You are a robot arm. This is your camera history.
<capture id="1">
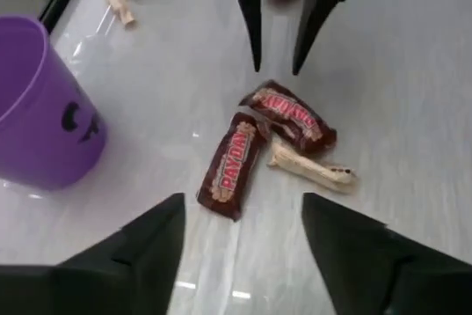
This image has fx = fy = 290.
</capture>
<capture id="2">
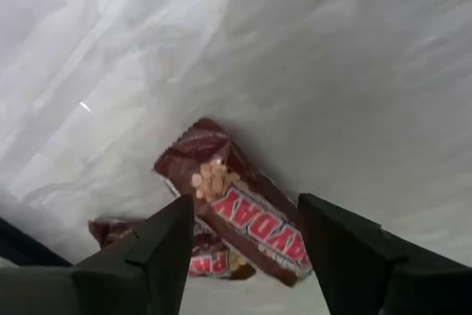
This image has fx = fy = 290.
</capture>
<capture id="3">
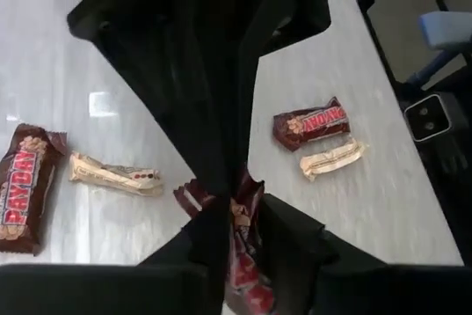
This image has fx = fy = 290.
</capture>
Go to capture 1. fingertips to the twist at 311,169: 14.1 cm
